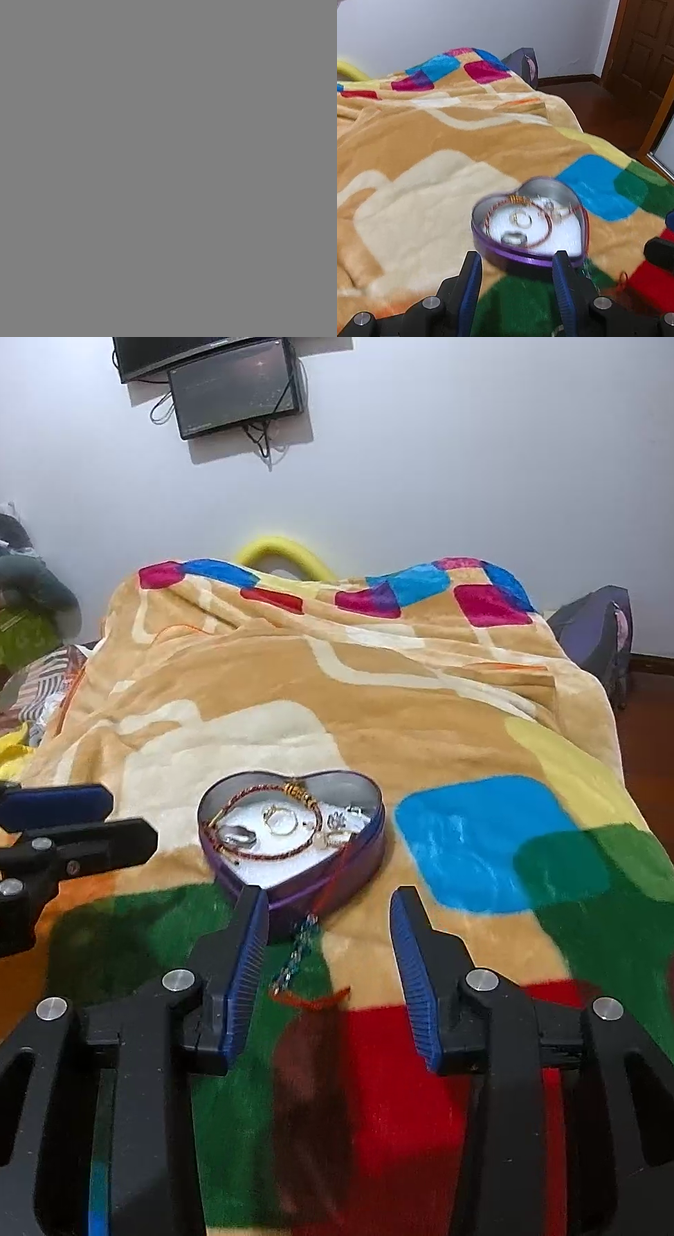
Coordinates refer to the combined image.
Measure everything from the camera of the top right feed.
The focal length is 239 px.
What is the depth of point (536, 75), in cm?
130.2
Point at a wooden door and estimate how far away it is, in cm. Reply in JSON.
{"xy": [657, 22], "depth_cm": 114.8}
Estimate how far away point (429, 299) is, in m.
0.078
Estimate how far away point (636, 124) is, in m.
1.558
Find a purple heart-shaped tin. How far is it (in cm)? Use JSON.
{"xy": [494, 251], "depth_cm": 18.1}
